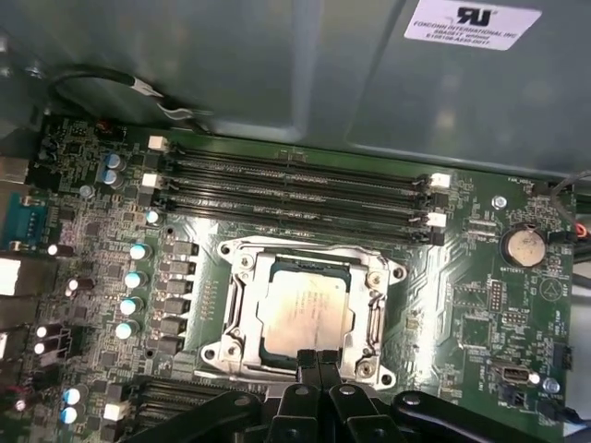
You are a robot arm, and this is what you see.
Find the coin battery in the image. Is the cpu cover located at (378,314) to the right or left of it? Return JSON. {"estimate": "left"}
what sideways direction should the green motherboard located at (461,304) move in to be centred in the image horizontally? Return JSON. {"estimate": "left"}
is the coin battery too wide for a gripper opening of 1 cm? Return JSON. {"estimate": true}
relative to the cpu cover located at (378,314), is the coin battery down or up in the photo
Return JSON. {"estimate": "up"}
